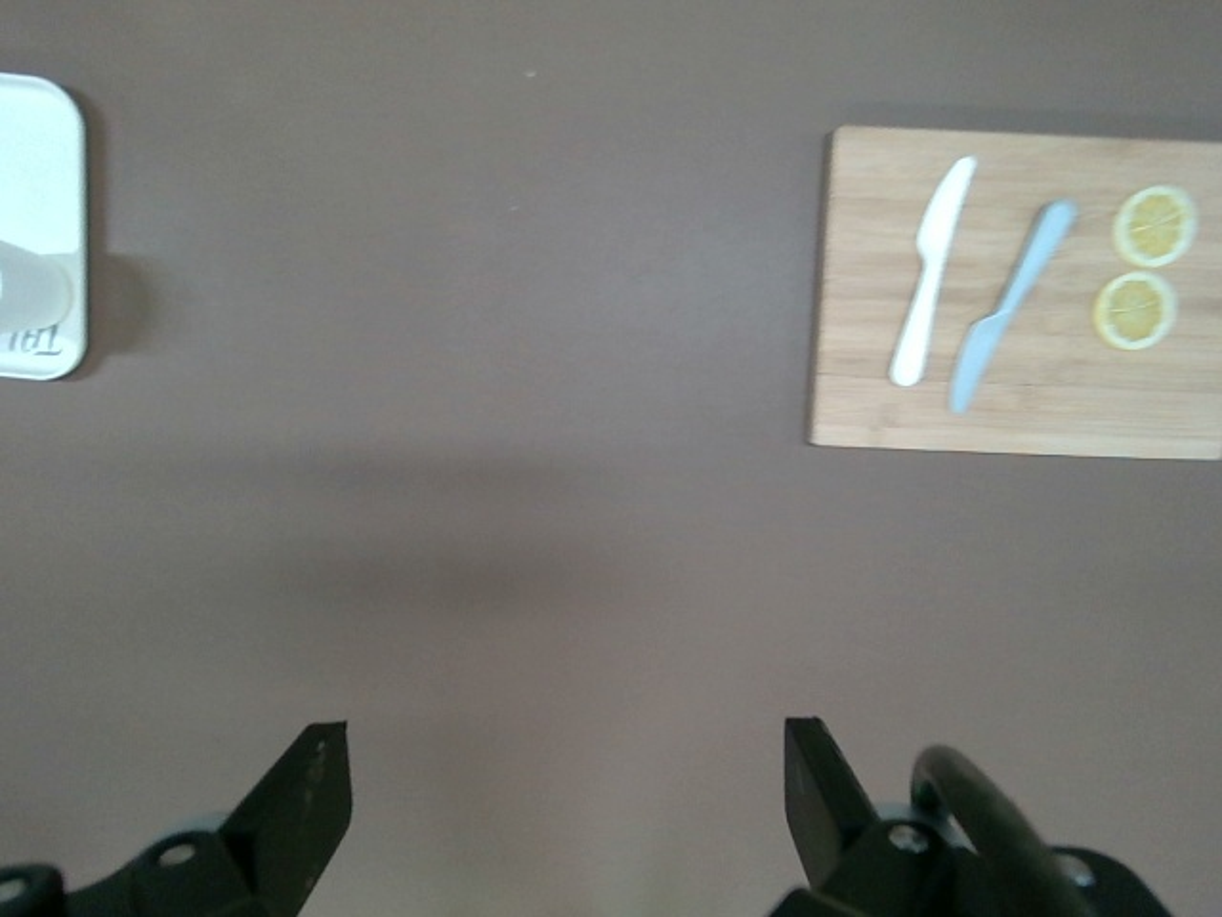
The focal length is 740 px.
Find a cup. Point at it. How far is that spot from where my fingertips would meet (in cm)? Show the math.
Where the fingertips would meet: at (566, 730), depth: about 16.4 cm
Cup: at (29, 295), depth: about 54.8 cm
Ahead = object depth - fingertip depth = 54.8 - 16.4 = 38.4 cm
Right of the fingertips: about -42.8 cm
Down from the fingertips: about -18.4 cm
Total distance = sqrt(ahead^2 + right^2 + down^2) = sqrt(38.4^2 + (-42.8)^2 + (-18.4)^2) = 60.4 cm
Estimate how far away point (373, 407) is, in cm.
58.1
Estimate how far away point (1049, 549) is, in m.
0.601
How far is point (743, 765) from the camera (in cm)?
62.4
